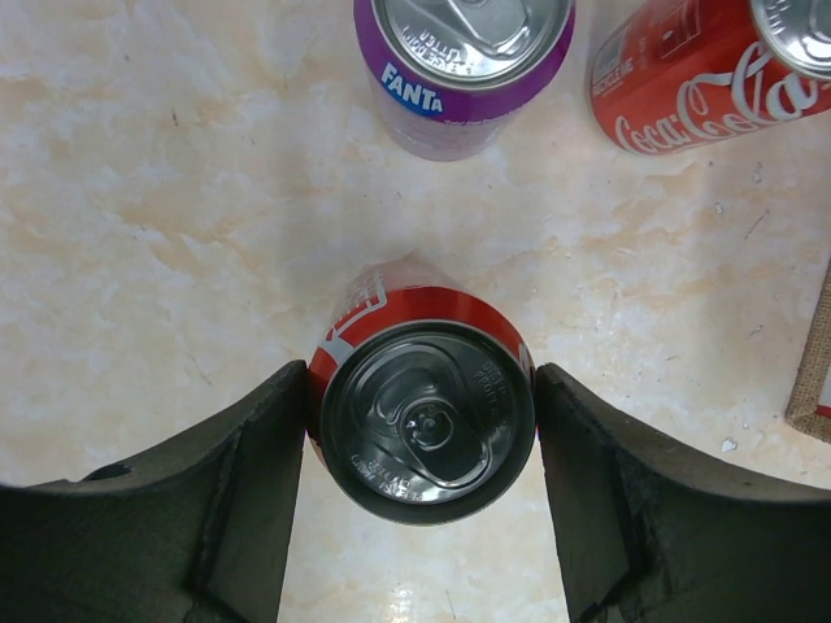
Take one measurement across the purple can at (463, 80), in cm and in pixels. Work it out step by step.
Real size ≈ 5.2 cm
Edges: (372, 80), (549, 80)
Size in the image = 549 - 372 = 177 px
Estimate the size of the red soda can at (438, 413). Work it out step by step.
Real size ≈ 6.2 cm
Edges: (324, 337), (521, 468)
Size in the image = √((521 - 324)² + (468 - 337)²) = 237 px
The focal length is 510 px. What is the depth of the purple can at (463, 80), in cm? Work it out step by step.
Distance = focal length × real size / size in the image = 510 × 5.2 / 177 = 15.0 cm
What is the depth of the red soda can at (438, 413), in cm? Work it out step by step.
Distance = focal length × real size / size in the image = 510 × 6.2 / 237 = 13.3 cm
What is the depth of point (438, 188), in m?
0.251
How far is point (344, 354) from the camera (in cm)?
12.5
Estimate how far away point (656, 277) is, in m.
0.261
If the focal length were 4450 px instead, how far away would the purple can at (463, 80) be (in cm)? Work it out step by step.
Distance = focal length × real size / size in the image = 4450 × 5.2 / 177 = 130.7 cm
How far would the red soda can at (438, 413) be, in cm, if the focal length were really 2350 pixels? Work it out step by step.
Distance = focal length × real size / size in the image = 2350 × 6.2 / 237 = 61.5 cm
